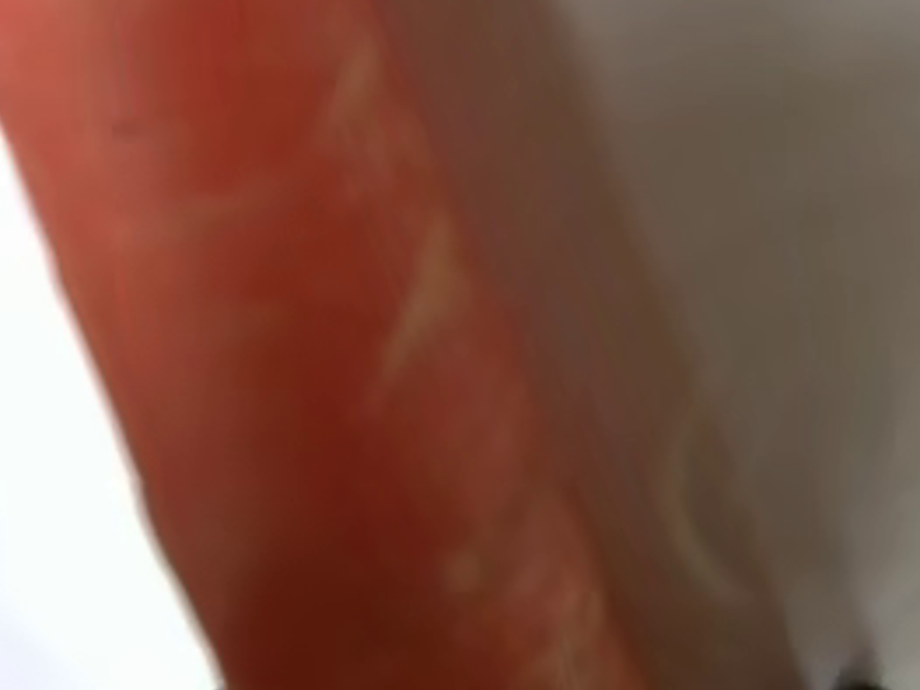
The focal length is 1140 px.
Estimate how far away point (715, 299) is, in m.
0.073
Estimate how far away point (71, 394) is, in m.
0.076
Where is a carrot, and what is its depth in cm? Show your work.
Position in the image: (299, 337)
Endpoints: (112, 400), (471, 261)
Span in the image = √((471 − 112)² + (400 − 261)²) = 385 px
Real span ≈ 2.5 cm
Distance from the camera = focal length × real span / span in the image = 1140 × 2.5 / 385 = 7.4 cm
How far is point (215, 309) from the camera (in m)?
0.067
